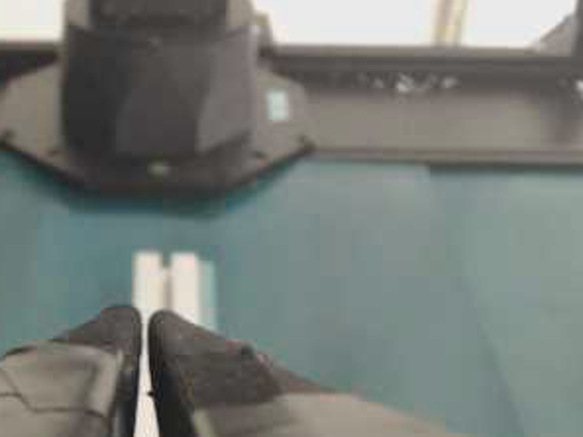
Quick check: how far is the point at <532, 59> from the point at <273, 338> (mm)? That's roughly 305 mm.
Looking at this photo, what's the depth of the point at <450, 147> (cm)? Roughly 65.6 cm from the viewpoint.
